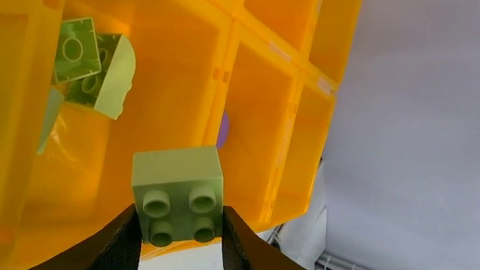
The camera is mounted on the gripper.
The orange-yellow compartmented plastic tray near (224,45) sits 0.11 meters from the gripper's fingertips.
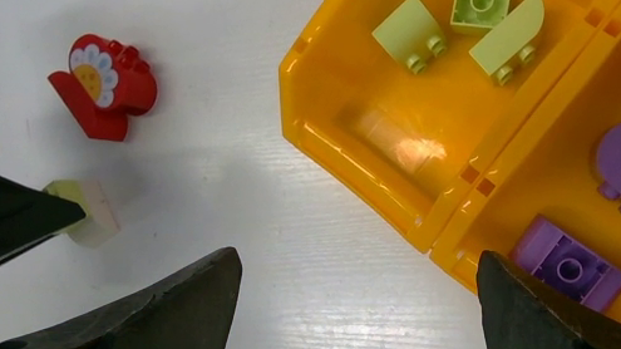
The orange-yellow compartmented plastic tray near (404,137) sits 0.18 meters from the gripper's fingertips.
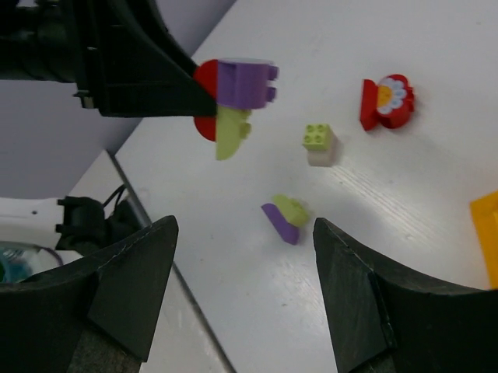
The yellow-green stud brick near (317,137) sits 0.29 meters from the gripper's fingertips.
